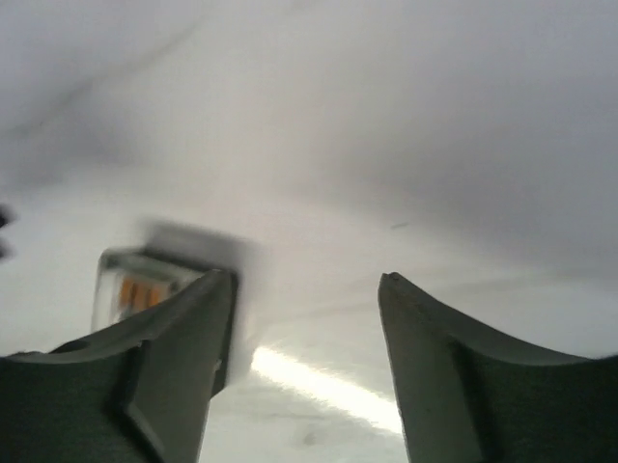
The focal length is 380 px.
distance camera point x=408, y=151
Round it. Approximately 0.20 m.
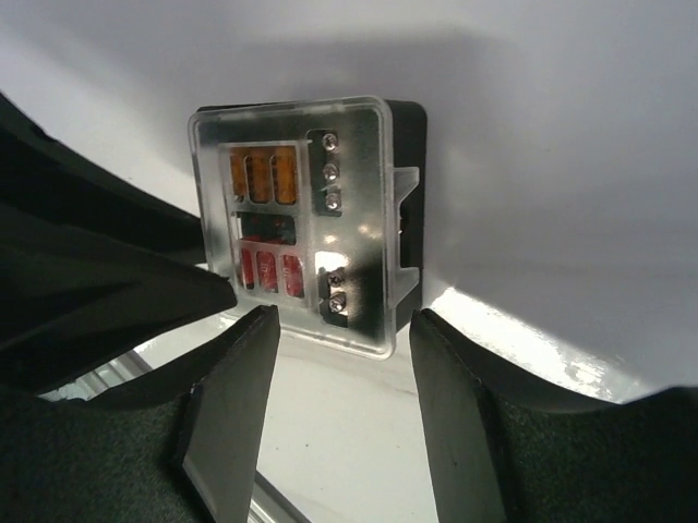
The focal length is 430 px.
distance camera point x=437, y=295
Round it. Approximately 0.17 m.
